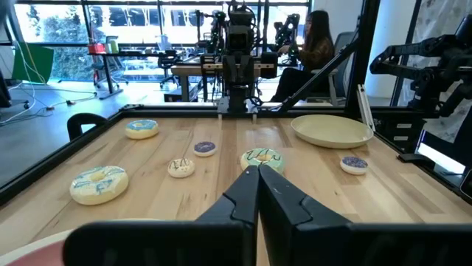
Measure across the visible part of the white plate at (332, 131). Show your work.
Real span ~ 19.2 cm
Opposite edges: (293, 128), (372, 135)
Span in the image = sqrt((372 - 293)**2 + (135 - 128)**2) = 79 px
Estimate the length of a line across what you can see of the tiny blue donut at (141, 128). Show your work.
Real span ~ 7.8 cm
Opposite edges: (125, 132), (157, 126)
Span in the image = sqrt((157 - 125)**2 + (132 - 126)**2) = 33 px
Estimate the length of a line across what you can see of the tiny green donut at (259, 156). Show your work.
Real span ~ 7.9 cm
Opposite edges: (241, 157), (284, 162)
Span in the image = sqrt((284 - 241)**2 + (162 - 157)**2) = 43 px
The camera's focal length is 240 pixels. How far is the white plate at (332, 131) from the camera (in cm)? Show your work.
Distance = focal length * real span / span in the image = 240 * 19.2 / 79 = 58.3 cm
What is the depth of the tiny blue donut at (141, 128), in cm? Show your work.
Distance = focal length * real span / span in the image = 240 * 7.8 / 33 = 56.7 cm
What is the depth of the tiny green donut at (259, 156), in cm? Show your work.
Distance = focal length * real span / span in the image = 240 * 7.9 / 43 = 44.1 cm
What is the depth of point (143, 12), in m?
4.053
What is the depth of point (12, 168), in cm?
235.0
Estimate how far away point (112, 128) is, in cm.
66.5
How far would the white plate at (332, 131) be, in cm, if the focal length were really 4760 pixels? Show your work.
Distance = focal length * real span / span in the image = 4760 * 19.2 / 79 = 1156.9 cm
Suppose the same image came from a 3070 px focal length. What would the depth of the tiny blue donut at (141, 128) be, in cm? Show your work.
Distance = focal length * real span / span in the image = 3070 * 7.8 / 33 = 725.6 cm
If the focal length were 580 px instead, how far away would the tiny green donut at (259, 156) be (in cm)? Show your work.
Distance = focal length * real span / span in the image = 580 * 7.9 / 43 = 106.6 cm
